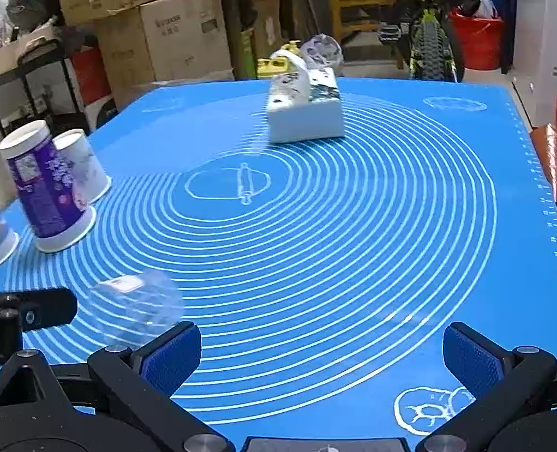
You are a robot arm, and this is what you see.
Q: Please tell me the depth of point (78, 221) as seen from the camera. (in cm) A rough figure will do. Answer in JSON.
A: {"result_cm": 40}
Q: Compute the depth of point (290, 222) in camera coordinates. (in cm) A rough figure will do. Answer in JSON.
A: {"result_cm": 37}
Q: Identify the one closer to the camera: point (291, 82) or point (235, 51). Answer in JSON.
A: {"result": "point (291, 82)"}
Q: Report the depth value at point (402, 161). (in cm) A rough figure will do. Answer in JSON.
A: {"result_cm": 42}
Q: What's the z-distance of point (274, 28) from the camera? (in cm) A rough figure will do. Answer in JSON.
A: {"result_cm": 178}
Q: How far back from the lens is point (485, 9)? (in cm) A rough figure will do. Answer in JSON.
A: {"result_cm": 177}
